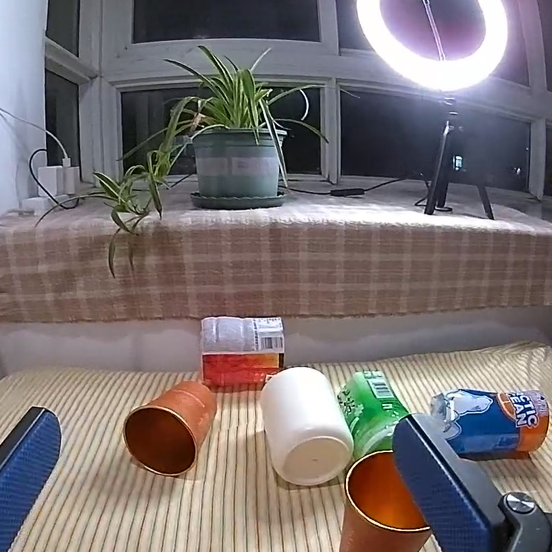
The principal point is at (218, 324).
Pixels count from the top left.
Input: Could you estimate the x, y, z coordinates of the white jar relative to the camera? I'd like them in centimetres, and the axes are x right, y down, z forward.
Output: (6.9, 11.0, 30.2)
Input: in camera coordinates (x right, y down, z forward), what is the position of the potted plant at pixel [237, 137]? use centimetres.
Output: (2.1, -23.0, 53.9)
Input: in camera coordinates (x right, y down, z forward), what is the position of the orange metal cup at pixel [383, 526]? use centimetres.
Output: (8.9, 12.5, 18.7)
